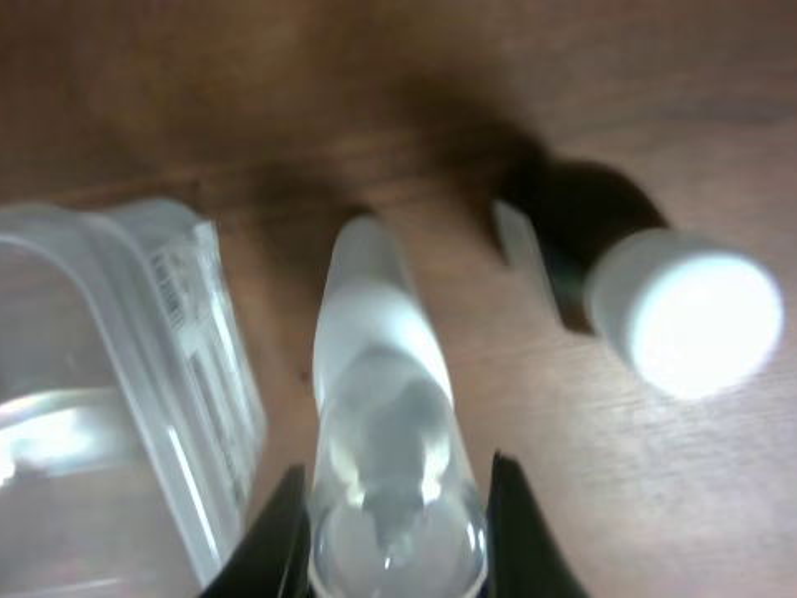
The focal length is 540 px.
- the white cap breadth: 3.6 cm
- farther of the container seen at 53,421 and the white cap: The container
